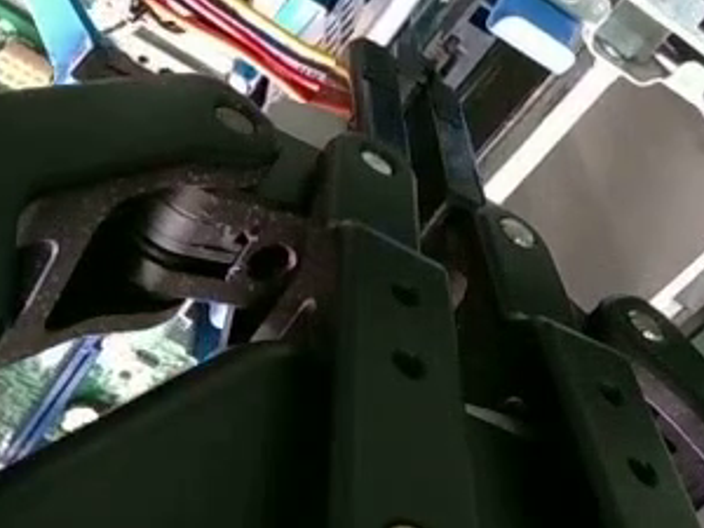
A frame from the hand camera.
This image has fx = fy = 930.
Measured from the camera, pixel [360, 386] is 0.08m away.
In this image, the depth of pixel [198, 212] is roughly 0.11m.
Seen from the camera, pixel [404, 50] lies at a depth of 0.16m.
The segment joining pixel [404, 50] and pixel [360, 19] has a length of 0.04m.
